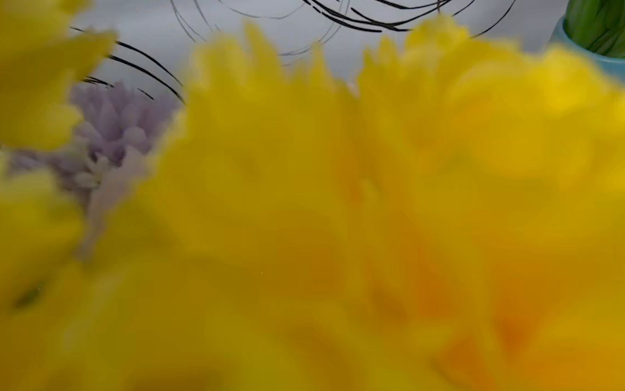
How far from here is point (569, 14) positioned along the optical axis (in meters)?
0.242

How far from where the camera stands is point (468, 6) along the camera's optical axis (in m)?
0.466

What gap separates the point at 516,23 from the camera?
0.491 meters

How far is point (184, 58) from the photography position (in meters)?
0.483

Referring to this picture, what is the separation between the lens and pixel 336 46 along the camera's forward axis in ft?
1.608

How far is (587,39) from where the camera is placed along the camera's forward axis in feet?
0.780

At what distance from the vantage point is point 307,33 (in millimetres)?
473

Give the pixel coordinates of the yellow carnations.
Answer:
(426, 268)

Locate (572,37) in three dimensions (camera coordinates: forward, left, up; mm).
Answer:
(245, -197, 112)

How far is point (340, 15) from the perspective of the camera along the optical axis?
1.509ft
